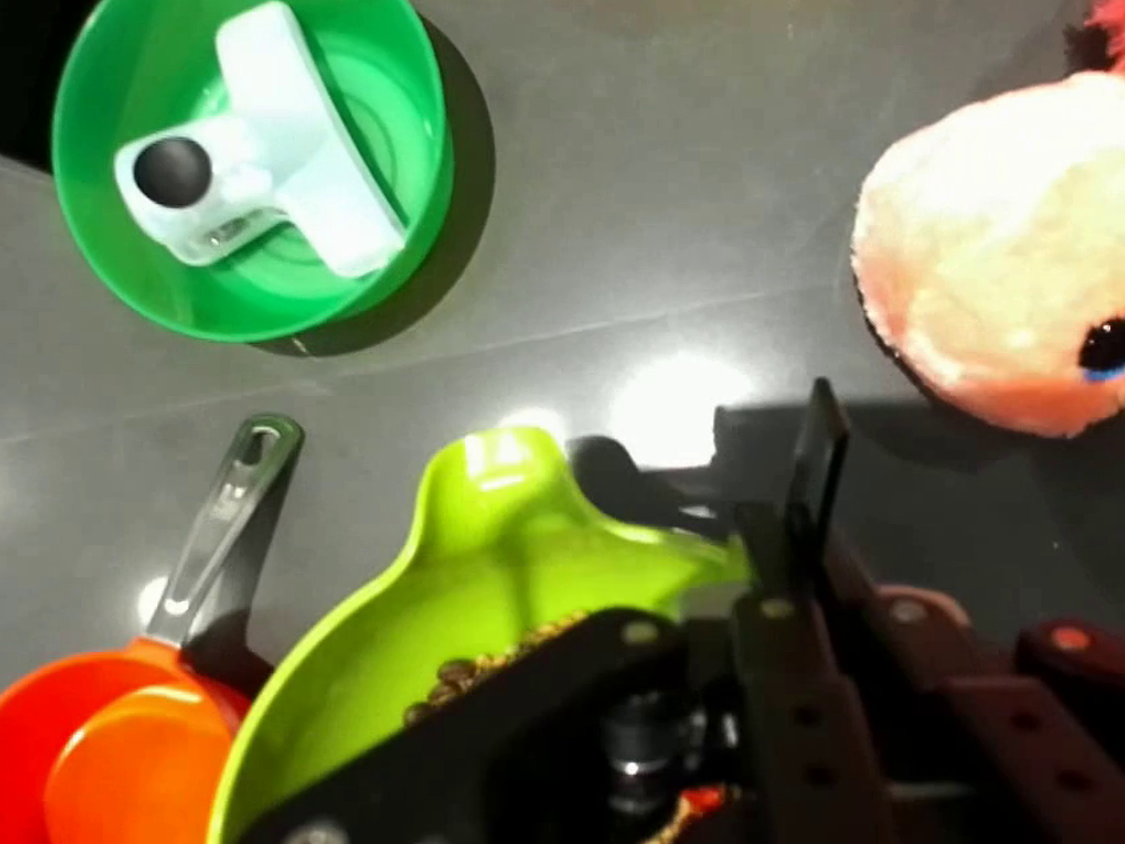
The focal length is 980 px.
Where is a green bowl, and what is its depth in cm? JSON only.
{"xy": [143, 82], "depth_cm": 30.7}
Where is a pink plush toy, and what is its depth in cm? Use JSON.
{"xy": [1037, 272], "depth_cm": 22.2}
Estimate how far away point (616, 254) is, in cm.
31.2
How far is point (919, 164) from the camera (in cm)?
24.4
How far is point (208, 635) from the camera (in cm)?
33.9
